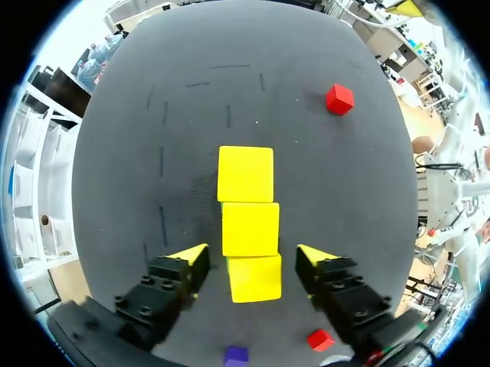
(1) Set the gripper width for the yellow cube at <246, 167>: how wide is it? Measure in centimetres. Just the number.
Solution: 2.9
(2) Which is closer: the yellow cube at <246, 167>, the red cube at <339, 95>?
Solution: yellow cube
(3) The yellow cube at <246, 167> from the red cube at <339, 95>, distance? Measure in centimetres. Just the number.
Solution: 17.9
